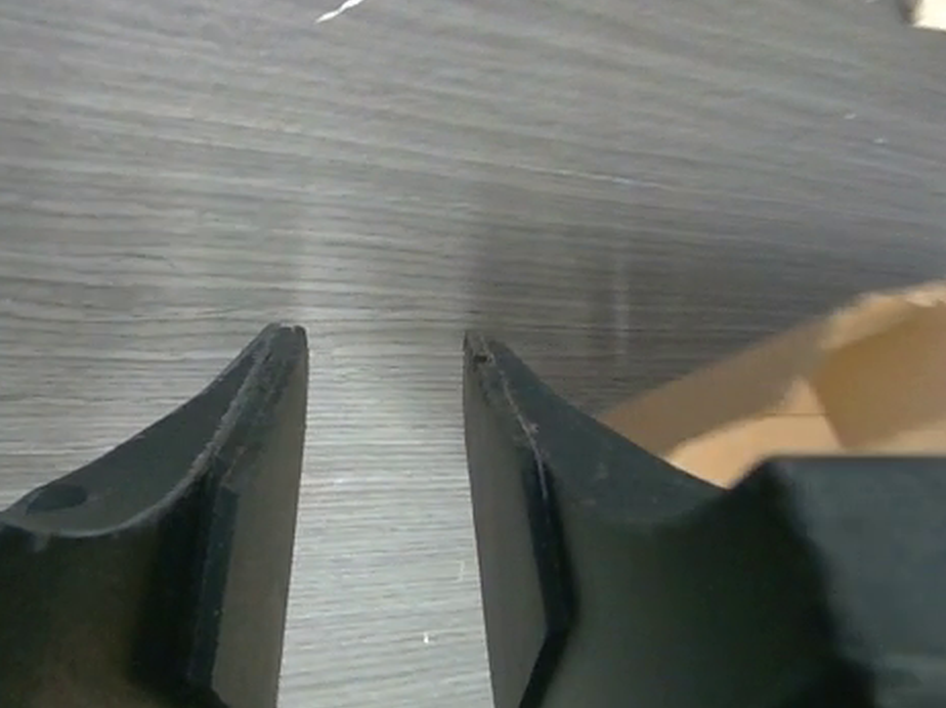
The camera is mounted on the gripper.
1. If the camera pans left, will the paper box near (x=934, y=367) drift toward the middle of the frame?
no
2. If you covered the half of the photo that does show the part of the paper box near (x=934, y=367), which half would stay visible, right or left?
left
